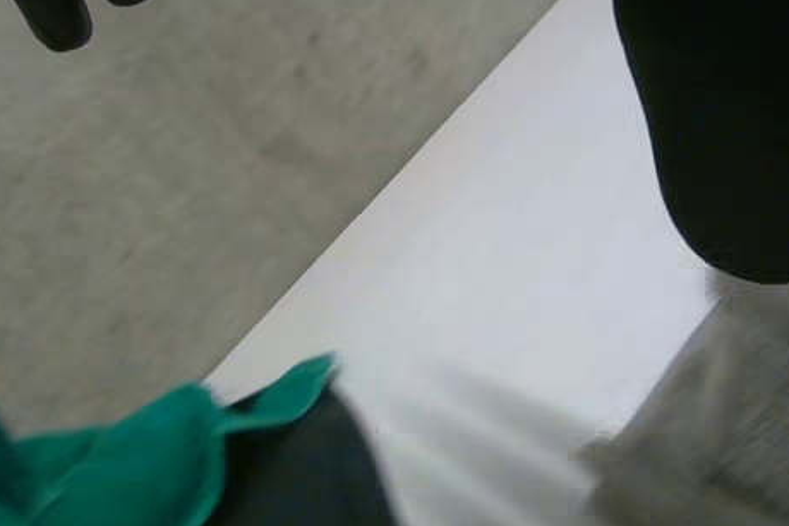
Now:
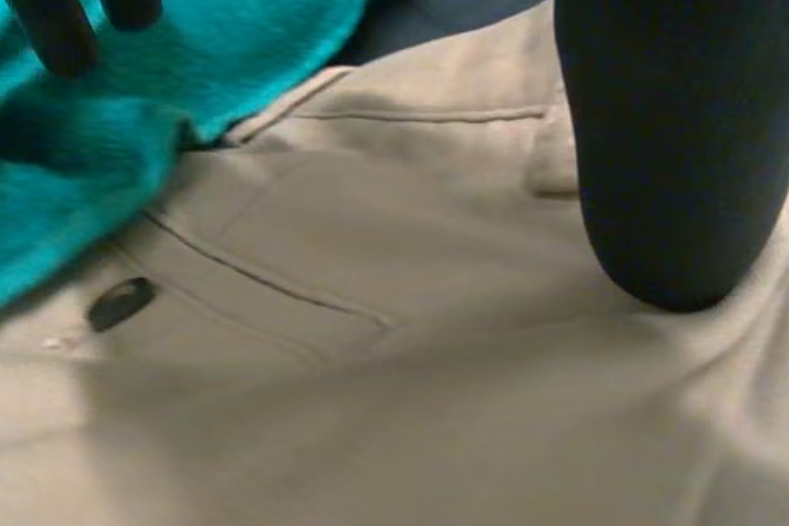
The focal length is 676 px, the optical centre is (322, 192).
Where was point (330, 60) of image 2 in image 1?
[206, 525]
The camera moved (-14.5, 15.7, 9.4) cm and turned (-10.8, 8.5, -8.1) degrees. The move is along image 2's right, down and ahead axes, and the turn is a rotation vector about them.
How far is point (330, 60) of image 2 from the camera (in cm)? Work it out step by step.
In image 1: (206, 525)
Lens distortion: small
Corrected for the turn = (206, 525) rotated by (10.8, -8.5, 8.1) degrees = (75, 363)
Disparity in y = 363 - 60 = 303 px
Pixels from centre = 363 - 192 = 171 px
Depth = (focal length * move down - pixels from centre * move ahead) / disparity = (676 * 15.7 - 171 * 9.4) / 303 = (10613.2 - 1607.4) / 303 = 9005.8 / 303 = 29.7 cm
